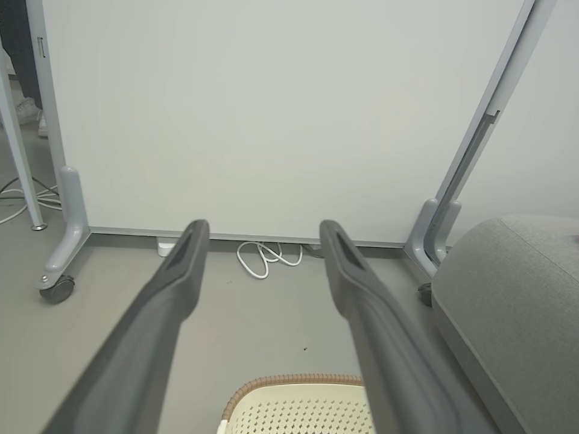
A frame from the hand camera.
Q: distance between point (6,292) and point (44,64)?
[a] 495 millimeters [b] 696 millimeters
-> a
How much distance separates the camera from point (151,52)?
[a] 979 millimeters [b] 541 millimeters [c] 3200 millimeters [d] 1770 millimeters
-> b
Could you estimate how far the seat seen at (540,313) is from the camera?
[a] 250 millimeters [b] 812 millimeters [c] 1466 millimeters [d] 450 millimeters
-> d
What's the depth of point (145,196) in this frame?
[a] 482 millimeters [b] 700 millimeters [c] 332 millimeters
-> b
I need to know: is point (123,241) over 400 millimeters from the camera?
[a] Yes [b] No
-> a
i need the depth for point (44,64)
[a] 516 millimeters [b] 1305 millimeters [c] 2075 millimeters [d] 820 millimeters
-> a
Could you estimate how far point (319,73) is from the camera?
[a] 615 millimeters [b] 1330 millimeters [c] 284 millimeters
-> a
